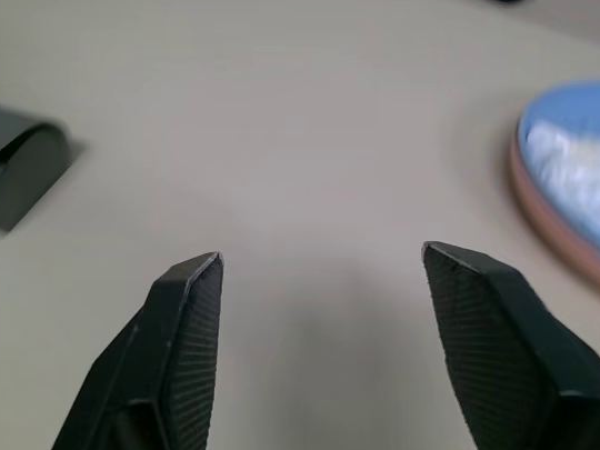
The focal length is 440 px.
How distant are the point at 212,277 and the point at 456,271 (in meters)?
0.048

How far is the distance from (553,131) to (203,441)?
11.39 inches

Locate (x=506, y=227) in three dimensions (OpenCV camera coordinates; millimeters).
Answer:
(116, 1, 252)

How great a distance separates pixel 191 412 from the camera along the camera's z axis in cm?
6.8

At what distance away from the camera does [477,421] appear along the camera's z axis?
75 millimetres

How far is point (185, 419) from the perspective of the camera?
0.066 metres

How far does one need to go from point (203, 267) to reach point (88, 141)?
212mm

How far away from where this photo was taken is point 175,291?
7.2 cm

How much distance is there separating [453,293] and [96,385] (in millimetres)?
65

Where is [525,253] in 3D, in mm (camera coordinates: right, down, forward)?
(120, 16, 239)

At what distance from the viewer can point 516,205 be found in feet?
0.874

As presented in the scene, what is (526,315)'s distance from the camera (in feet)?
0.218

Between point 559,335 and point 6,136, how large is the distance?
0.771 ft

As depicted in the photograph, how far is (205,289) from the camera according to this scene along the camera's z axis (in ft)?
0.267

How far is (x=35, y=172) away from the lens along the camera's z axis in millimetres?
217

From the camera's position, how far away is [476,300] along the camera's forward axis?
7.6cm

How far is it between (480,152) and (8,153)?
27.5 centimetres

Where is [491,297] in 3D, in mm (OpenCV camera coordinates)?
(31, 12, 72)
